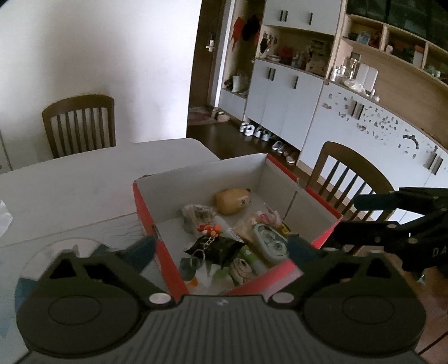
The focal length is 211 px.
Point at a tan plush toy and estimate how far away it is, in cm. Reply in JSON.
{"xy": [232, 200], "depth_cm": 38.5}
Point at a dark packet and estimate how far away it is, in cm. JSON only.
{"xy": [221, 249], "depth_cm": 26.0}
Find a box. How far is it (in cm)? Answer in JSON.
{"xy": [283, 171], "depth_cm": 40.1}
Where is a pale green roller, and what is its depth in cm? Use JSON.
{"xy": [269, 241], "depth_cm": 32.9}
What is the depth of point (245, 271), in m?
0.283
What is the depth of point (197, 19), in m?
0.957
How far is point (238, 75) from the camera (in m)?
2.696
